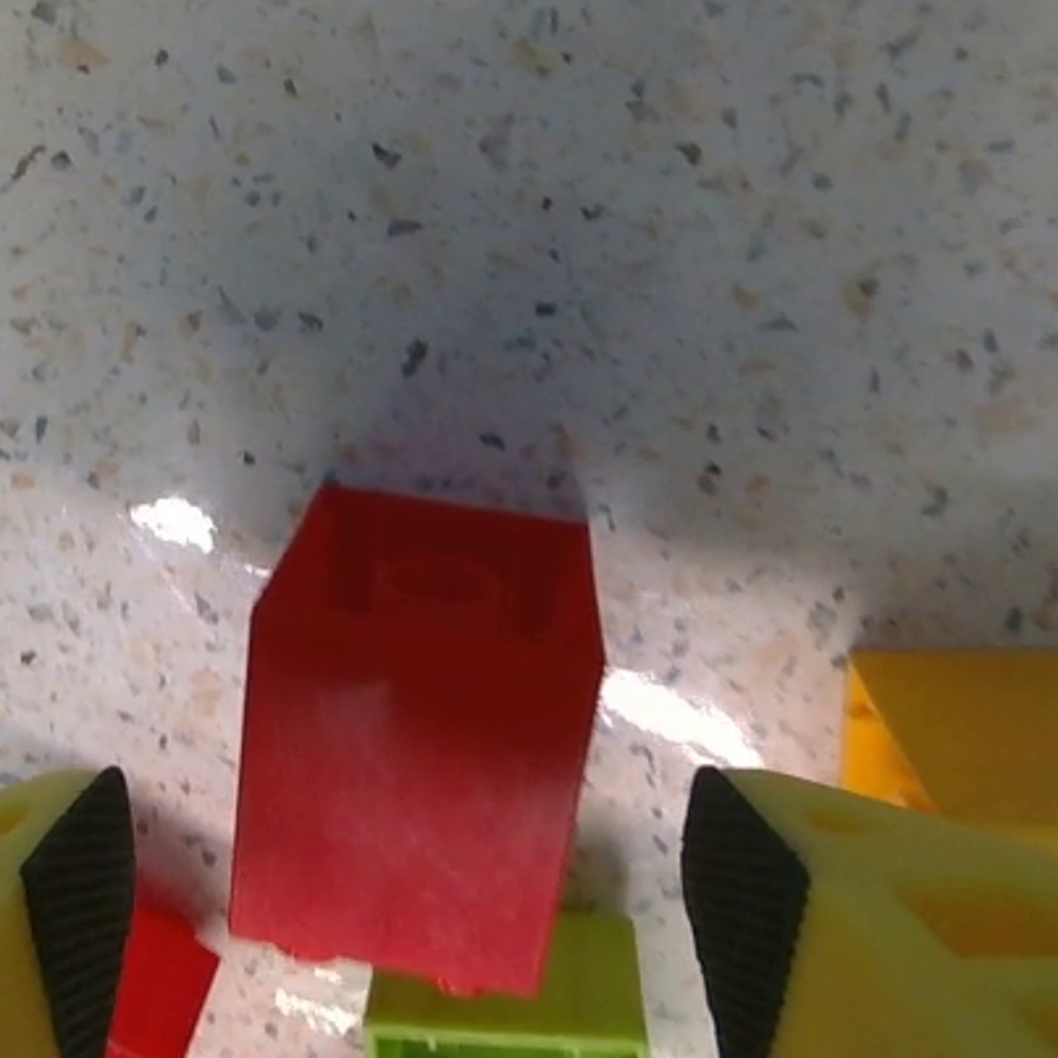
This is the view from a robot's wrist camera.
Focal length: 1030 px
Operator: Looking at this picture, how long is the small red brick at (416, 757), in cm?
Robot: 4.8
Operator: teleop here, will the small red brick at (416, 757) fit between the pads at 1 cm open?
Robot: No.
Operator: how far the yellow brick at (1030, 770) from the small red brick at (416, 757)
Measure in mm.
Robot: 57
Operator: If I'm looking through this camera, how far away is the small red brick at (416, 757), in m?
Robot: 0.093
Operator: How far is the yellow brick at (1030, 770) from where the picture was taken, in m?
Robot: 0.095
